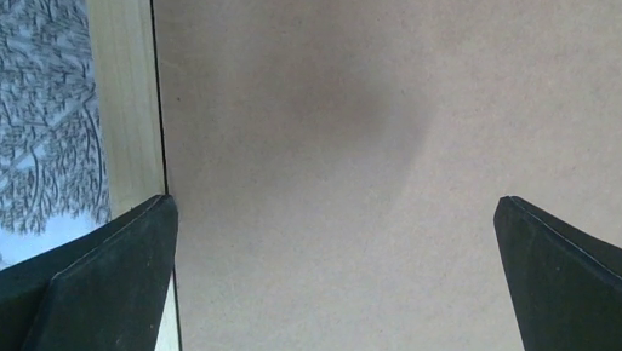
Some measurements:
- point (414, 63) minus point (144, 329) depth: 5.7 centimeters
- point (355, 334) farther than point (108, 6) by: 7.9 centimeters
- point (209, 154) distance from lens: 16.6 centimeters
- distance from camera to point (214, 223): 17.5 centimeters
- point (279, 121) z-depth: 16.9 centimeters
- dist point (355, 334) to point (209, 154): 10.2 centimeters
